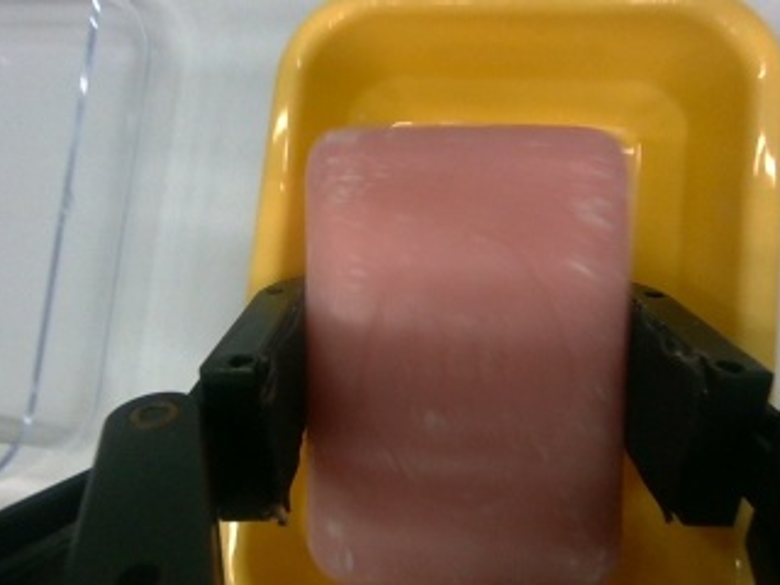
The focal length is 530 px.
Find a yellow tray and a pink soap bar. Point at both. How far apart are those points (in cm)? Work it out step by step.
Yellow tray: pixel (661, 71), depth ≈ 10.3 cm
Pink soap bar: pixel (466, 218), depth ≈ 7.1 cm
Offset in the image plane ≈ 5.3 cm
Depth offset = 10.3 - 7.1 = 3.2 cm
Total distance = √(offset in the image plane² + depth offset²) = √(5.3² + 3.2²) = 6.2 cm
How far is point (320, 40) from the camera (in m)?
0.104
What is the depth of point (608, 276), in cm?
7.1
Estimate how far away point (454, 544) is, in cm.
7.4
